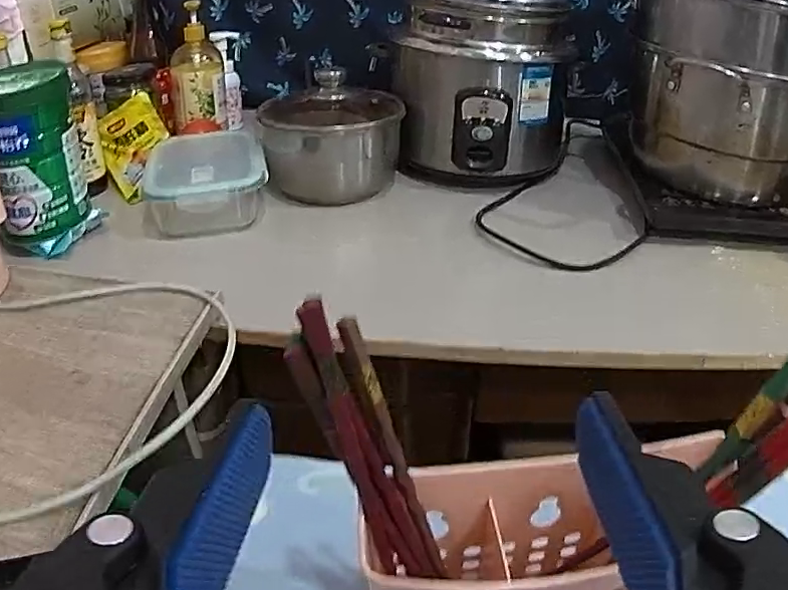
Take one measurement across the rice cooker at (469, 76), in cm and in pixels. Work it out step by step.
Physical size ≈ 22.7 cm
Edges: (392, 76), (567, 76)
Apparent size = 567 - 392 = 175 px
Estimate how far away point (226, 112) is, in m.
0.90
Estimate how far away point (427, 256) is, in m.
0.66
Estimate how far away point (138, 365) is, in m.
0.44
